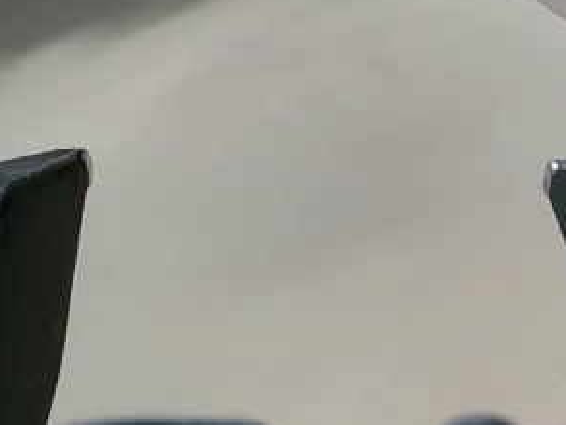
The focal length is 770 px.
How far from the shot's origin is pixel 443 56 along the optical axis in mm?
333

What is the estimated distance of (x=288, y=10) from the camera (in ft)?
1.210

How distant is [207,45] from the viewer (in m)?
0.359

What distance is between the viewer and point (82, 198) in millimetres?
101

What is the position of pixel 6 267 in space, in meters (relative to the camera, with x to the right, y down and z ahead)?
(-0.026, 0.005, 0.072)

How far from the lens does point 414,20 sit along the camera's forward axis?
353mm

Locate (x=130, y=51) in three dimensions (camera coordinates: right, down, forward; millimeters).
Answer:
(-74, -79, 365)

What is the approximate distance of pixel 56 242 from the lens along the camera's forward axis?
0.294 ft

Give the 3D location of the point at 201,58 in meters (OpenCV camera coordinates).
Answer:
(-0.038, -0.072, 0.353)

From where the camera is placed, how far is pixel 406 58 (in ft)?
1.099

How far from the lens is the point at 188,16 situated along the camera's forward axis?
1.234 ft

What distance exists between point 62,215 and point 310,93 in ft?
0.802

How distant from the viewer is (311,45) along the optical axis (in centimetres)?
35.0
